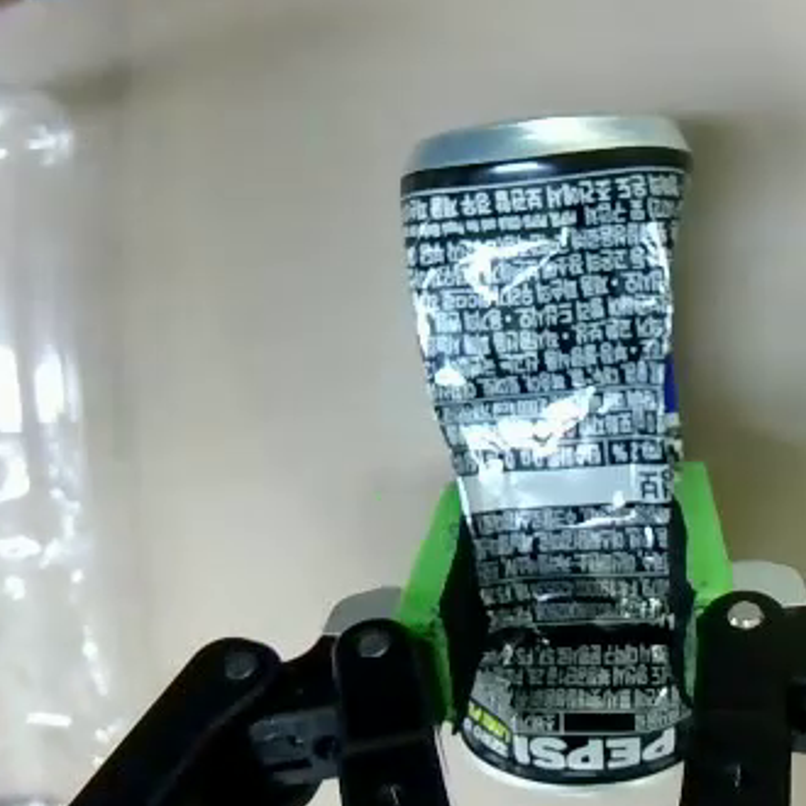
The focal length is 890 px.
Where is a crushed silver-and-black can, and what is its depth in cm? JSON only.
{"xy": [540, 221], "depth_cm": 13.9}
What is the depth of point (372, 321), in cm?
19.7
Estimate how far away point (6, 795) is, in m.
0.26
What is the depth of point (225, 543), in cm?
21.5
